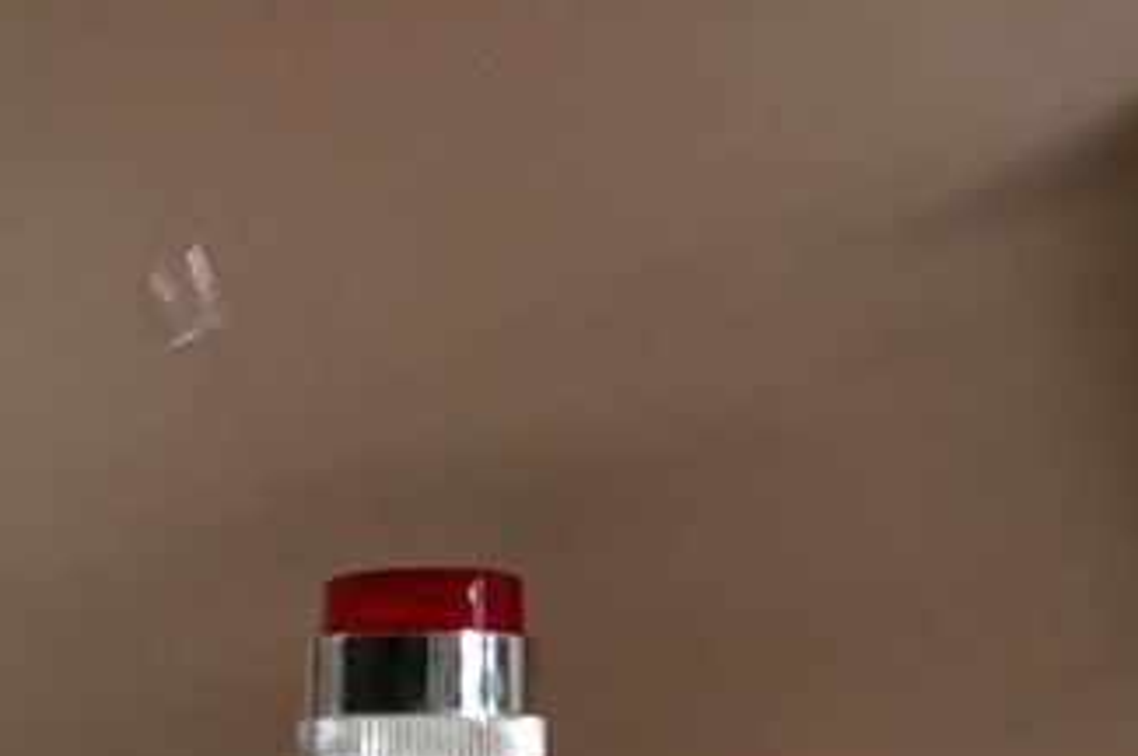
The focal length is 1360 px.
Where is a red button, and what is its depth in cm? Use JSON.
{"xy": [397, 600], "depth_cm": 15.6}
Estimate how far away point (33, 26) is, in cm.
47.5
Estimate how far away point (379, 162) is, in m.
0.462
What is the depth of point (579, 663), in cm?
46.9
